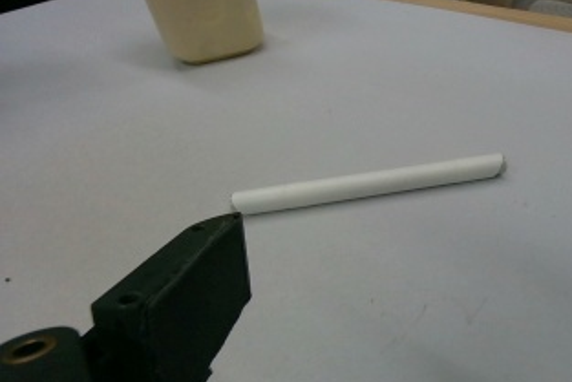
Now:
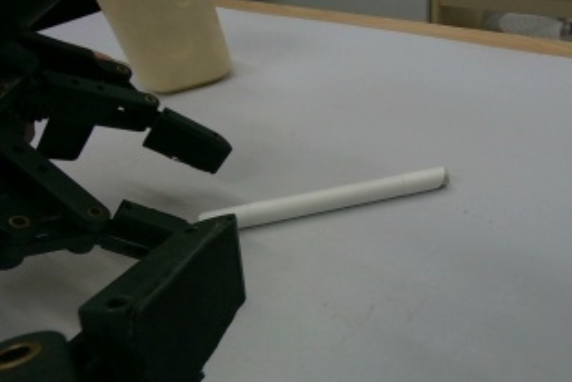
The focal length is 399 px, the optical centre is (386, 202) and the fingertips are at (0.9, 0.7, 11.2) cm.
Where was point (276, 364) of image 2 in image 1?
[320, 366]
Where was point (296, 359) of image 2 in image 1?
[342, 361]
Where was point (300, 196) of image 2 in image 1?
[342, 179]
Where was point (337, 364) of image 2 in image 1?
[387, 369]
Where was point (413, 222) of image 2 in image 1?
[468, 212]
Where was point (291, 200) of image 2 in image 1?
[332, 182]
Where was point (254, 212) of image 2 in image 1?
[291, 195]
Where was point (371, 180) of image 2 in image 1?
[421, 164]
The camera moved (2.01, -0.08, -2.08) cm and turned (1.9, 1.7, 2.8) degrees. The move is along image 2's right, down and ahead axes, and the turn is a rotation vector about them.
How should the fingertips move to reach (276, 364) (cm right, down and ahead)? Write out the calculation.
Same point in image 1: (320, 366)
Lens distortion: small
Without the rotation = (320, 366) rotated by (-1.9, -1.7, -2.8) degrees = (315, 386)
Disparity in x = 315 - 276 = 39 px
Pixels from centre = 315 - 386 = -71 px
Depth = (focal length * move right - pixels from centre * move ahead) / disparity = (399 * 2.01 - (-71) * (-2.08)) / 39 = (801.99 - 147.68) / 39 = 654.31 / 39 = 16.8 cm
Right of the camera = (x - centre x) * depth / focal length = (276 - 386) * 16.8 / 399 = -4.6 cm
Down from the camera = (y - centre y) * depth / focal length = (364 - 202) * 16.8 / 399 = 6.8 cm
From the fingertips = (right, down, depth) - fingertips = (-4.6, 6.8, 16.8) - (0.9, 0.7, 11.2) = (-5.5, 6.1, 5.6) cm
If I closed now, would that point be between the fingertips? no
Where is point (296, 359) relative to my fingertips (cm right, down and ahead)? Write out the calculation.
Same point in image 1: (342, 361)
Lens distortion: small
Without the rotation = (342, 361) rotated by (-1.9, -1.7, -2.8) degrees = (338, 379)
Disparity in x = 338 - 296 = 42 px
Pixels from centre = 338 - 386 = -48 px
Depth = (focal length * move right - pixels from centre * move ahead) / disparity = (399 * 2.01 - (-48) * (-2.08)) / 42 = (801.99 - 99.84) / 42 = 702.15 / 42 = 16.7 cm
Right of the camera = (x - centre x) * depth / focal length = (296 - 386) * 16.7 / 399 = -3.8 cm
Down from the camera = (y - centre y) * depth / focal length = (359 - 202) * 16.7 / 399 = 6.6 cm
From the fingertips = (right, down, depth) - fingertips = (-3.8, 6.6, 16.7) - (0.9, 0.7, 11.2) = (-4.7, 5.9, 5.5) cm
If I closed now, would that point be between the fingertips? no
